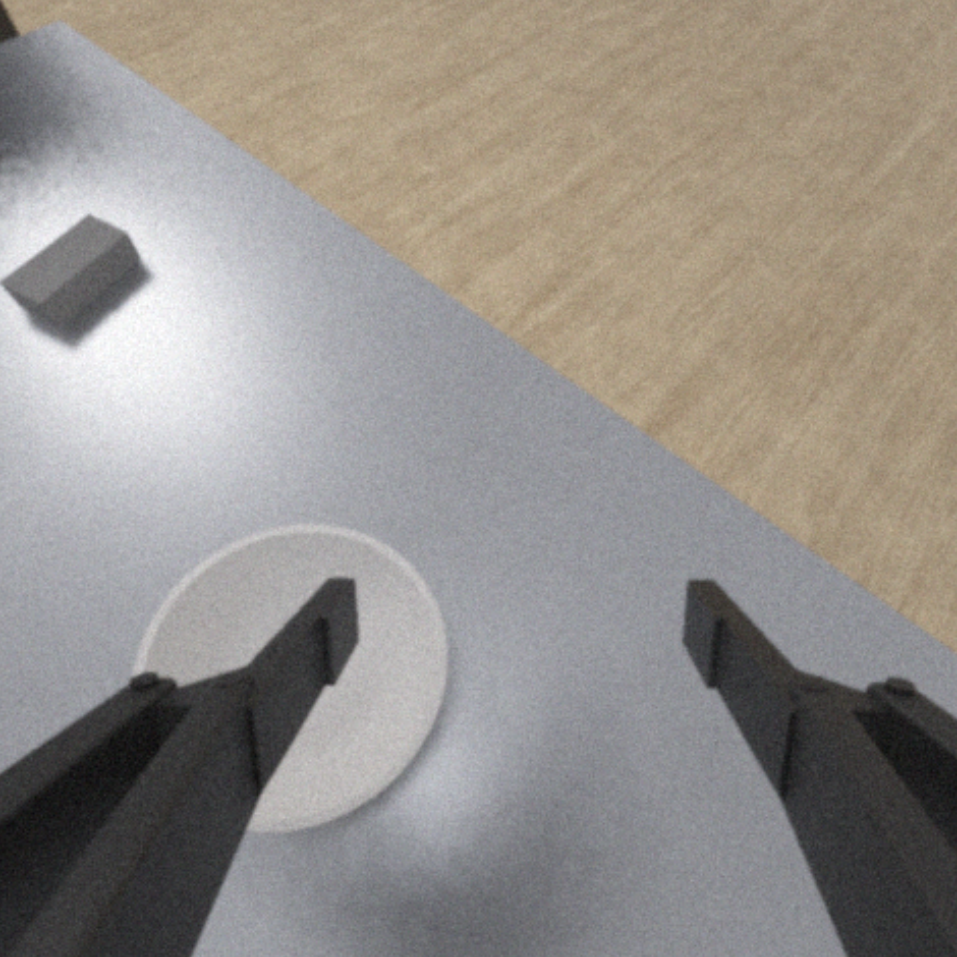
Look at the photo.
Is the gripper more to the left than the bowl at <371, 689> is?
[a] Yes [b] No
b
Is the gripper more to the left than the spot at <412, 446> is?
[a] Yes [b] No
b
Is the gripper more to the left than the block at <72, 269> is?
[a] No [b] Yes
a
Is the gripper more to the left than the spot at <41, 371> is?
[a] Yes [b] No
b
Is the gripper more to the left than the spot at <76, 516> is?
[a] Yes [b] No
b
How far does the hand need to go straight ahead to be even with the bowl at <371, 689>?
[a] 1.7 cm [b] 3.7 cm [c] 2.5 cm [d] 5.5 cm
b
